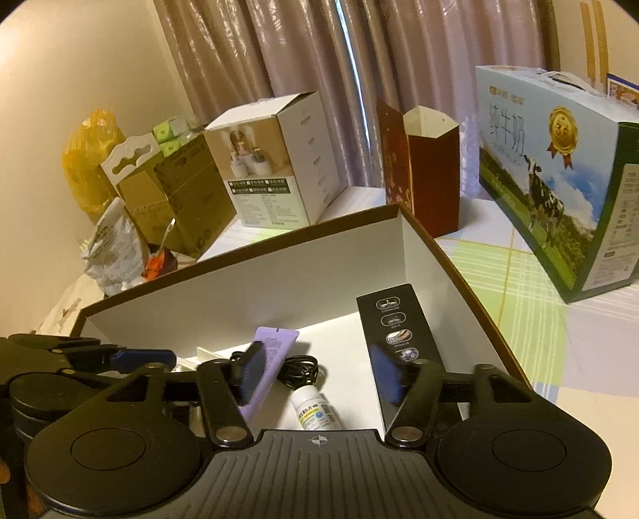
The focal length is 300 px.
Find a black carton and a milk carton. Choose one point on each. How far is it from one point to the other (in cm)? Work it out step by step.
Black carton: pixel (399, 335), depth ≈ 18.8 cm
Milk carton: pixel (551, 168), depth ≈ 22.1 cm
Offset in the image plane ≈ 23.6 cm
Depth offset = 22.1 - 18.8 = 3.3 cm
Total distance = √(offset in the image plane² + depth offset²) = √(23.6² + 3.3²) = 23.8 cm
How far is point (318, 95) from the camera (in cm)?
39.6
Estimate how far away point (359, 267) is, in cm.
26.9
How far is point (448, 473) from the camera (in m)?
0.04
